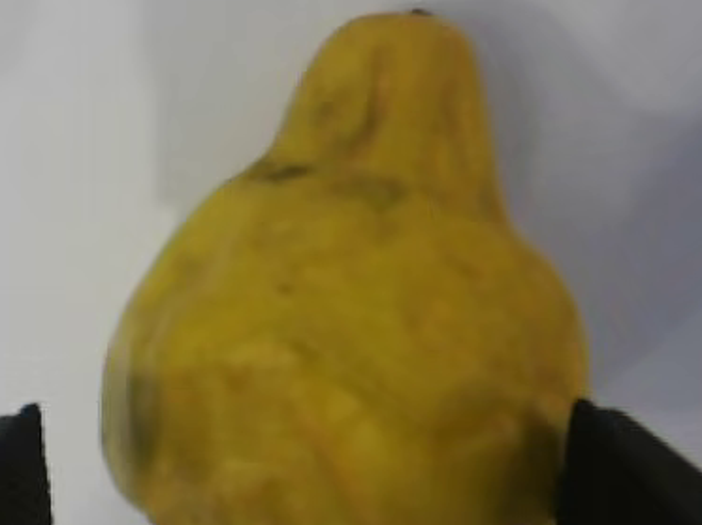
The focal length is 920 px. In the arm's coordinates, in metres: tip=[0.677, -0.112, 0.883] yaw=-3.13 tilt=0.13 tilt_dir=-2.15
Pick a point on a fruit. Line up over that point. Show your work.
Fruit: at (345, 350)
Going straight down, the gripper lands at: (302, 471)
Gap right in the image ≈ 0.003 m
Gap up in the image ≈ 0.021 m
Image right, in the arm's axes = (cos(yaw), sin(yaw)) = (cos(-3.13), sin(-3.13)) = (-1.000, -0.012)
Image up, in the arm's axes = (-sin(yaw), cos(yaw)) = (0.012, -1.000)
Move = gap right × image right + gap up × image up = 0.003 × (-1.000, -0.012) + 0.021 × (0.012, -1.000) = (-0.003, -0.021) m
New position = tip + move = (0.677, -0.112) + (-0.003, -0.021) = (0.674, -0.133) m
Length of the move = √((-0.003)² + (-0.021)²) = 0.021 m
Already lined up (within 0.02 m)? 0.021 ≥ 0.02, so no
